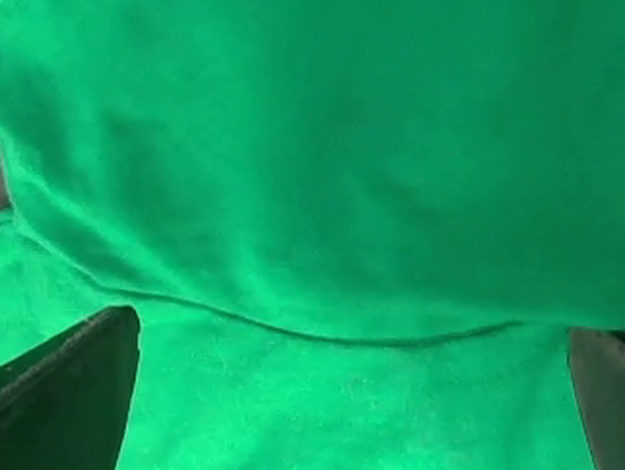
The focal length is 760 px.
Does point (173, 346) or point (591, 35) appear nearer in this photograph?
point (591, 35)

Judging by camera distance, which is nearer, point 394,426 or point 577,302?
point 577,302

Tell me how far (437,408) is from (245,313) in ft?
0.15

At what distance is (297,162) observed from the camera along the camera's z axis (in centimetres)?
14.6

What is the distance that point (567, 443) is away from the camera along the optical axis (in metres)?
0.16

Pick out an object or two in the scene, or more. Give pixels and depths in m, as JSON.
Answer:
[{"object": "turned-over sleeve", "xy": [470, 43], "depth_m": 0.126}]

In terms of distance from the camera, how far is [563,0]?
117 millimetres

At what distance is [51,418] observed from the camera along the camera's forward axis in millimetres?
111

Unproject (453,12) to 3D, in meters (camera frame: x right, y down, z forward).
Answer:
(0.024, -0.037, 0.125)

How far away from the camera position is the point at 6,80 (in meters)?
0.17

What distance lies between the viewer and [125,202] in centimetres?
16.3

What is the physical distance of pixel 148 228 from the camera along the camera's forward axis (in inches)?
6.43

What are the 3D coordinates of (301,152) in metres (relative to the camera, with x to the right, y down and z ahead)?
(-0.002, -0.016, 0.145)

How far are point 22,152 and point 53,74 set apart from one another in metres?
0.02

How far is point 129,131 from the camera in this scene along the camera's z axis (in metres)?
0.16

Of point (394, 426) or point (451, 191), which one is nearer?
point (451, 191)

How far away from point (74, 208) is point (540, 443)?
0.11 meters

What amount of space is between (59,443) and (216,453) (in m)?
0.09
